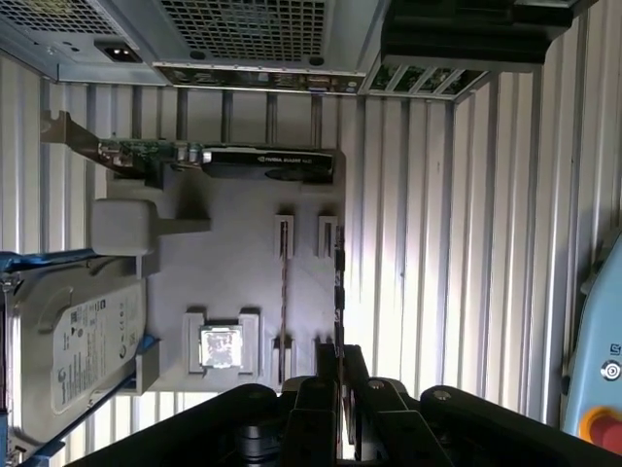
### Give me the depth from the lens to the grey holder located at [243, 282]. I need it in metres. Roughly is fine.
0.33

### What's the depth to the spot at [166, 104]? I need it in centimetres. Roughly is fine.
33

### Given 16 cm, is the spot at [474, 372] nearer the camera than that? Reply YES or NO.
NO.

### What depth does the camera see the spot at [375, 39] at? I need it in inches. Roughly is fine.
9

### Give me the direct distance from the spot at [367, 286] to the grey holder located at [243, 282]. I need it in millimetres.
110

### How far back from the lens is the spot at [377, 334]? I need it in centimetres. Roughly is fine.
35

